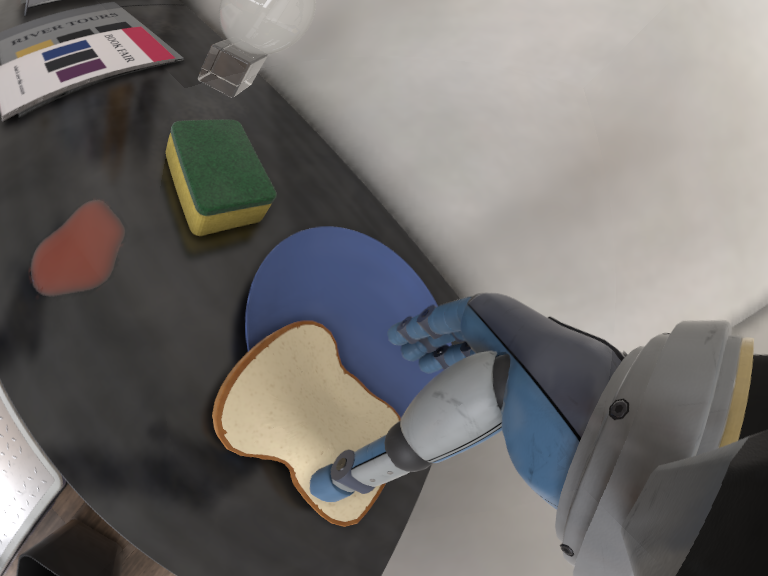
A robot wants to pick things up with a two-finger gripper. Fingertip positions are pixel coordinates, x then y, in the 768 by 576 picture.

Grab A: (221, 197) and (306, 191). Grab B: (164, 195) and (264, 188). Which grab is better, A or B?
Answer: B

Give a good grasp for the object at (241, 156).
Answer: [[171, 213], [273, 204]]

